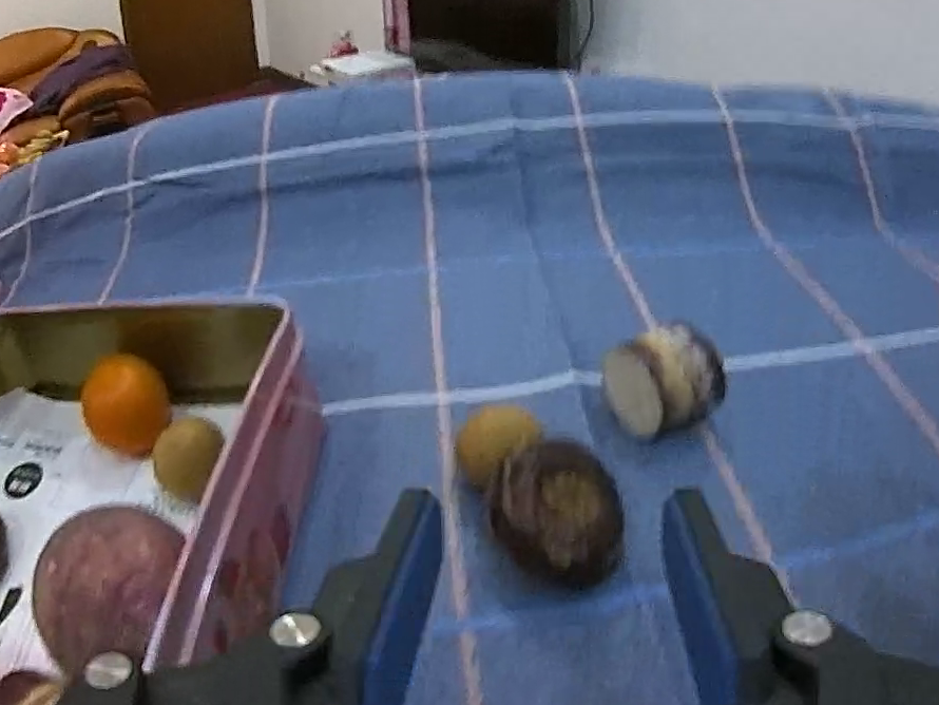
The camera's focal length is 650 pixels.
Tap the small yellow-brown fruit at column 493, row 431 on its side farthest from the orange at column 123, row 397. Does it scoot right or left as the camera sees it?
left
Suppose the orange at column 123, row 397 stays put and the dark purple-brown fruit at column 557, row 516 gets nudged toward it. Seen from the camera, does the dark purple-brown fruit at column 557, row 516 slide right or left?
left
